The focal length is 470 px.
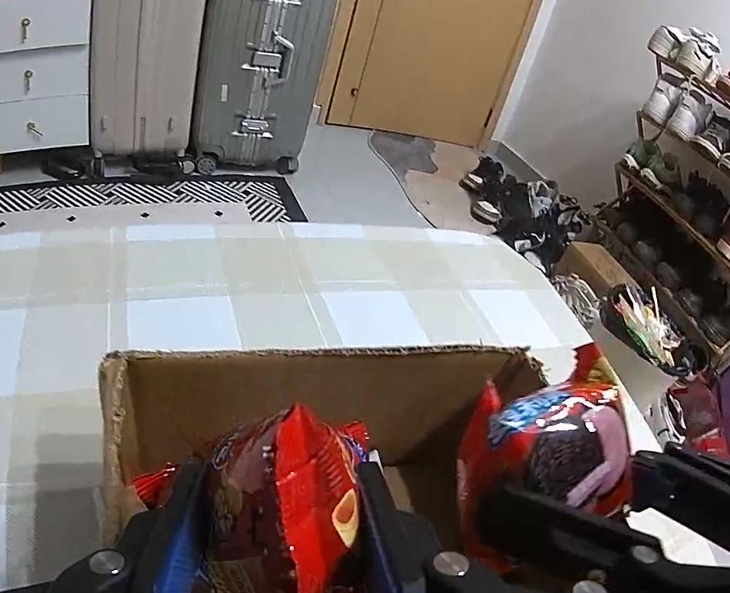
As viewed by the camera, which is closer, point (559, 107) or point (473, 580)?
point (473, 580)

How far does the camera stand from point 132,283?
33.4cm

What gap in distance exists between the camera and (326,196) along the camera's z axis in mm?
1555

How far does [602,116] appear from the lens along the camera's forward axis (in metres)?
1.97

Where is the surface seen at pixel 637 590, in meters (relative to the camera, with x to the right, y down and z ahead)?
(0.066, 0.063, 0.080)

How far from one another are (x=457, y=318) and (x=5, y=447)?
36.6 centimetres

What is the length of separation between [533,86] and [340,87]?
1122 mm

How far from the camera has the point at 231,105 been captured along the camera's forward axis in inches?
51.22

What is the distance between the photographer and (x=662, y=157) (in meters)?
1.48

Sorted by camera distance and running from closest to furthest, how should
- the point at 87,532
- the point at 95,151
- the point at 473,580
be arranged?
the point at 473,580 < the point at 87,532 < the point at 95,151

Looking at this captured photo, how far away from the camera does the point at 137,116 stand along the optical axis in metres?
1.20

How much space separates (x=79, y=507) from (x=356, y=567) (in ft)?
0.64

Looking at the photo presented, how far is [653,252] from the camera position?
1.49 m

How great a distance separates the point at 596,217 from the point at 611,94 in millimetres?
710

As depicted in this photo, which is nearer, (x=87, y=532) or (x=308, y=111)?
(x=87, y=532)

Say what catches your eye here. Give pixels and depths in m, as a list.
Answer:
- checked tablecloth [4,362]: 0.245 m
- red cone-snack bag [295,546]: 0.079 m
- Oreo bag [556,454]: 0.115 m
- cardboard box [295,377]: 0.189 m

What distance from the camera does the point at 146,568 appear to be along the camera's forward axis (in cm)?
6.4

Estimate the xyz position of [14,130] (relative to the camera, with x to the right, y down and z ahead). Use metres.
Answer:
(-0.985, -0.531, 1.050)
